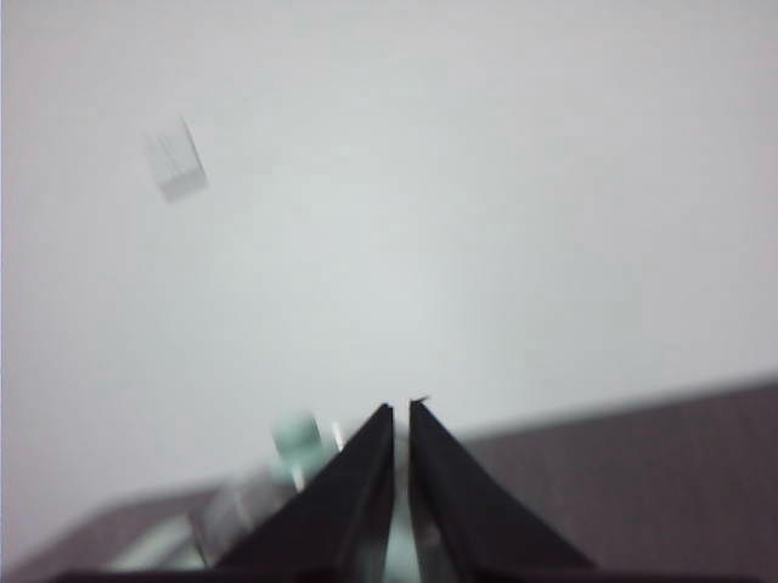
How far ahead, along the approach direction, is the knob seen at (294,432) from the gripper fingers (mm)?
209mm

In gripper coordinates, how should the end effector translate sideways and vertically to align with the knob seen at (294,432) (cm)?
7.1cm to the left / 15.4cm down

